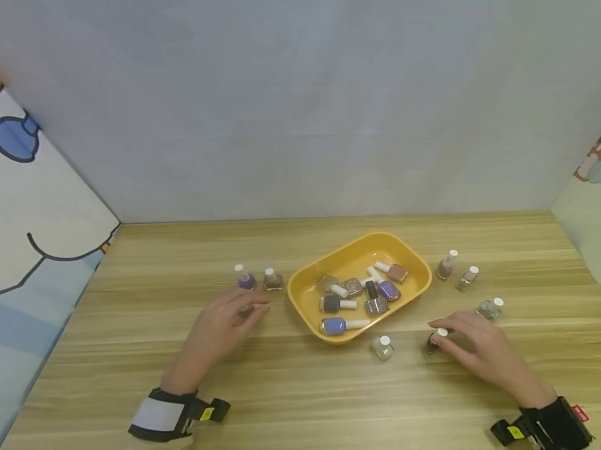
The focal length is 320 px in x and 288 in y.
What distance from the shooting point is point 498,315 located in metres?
0.516

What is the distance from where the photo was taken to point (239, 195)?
69.6 cm

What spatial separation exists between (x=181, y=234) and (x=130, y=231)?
0.123 metres

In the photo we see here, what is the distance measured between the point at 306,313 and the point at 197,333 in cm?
20.2

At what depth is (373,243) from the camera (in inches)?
24.60

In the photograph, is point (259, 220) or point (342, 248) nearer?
point (342, 248)

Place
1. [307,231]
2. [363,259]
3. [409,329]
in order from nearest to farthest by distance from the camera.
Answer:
[409,329], [363,259], [307,231]

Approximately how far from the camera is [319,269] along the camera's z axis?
624mm

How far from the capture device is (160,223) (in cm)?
77.4

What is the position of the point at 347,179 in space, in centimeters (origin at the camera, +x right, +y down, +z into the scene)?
(9.8, -10.6, 66.0)

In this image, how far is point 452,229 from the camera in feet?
2.227

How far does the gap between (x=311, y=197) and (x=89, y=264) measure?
48.0cm

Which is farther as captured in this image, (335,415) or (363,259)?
(363,259)

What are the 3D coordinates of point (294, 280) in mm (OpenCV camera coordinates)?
(-10, 116, 603)

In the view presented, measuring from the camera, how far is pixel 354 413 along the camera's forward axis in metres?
0.477

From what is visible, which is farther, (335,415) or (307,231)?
(307,231)

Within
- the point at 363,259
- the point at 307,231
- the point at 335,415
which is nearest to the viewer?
the point at 335,415

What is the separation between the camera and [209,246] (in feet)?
2.284

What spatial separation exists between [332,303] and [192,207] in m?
0.385

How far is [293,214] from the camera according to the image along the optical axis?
2.423 feet

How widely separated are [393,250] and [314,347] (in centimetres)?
25.1

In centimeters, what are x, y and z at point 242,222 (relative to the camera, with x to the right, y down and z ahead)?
(-13.1, -0.7, 75.6)

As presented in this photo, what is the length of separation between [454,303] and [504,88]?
42.6cm
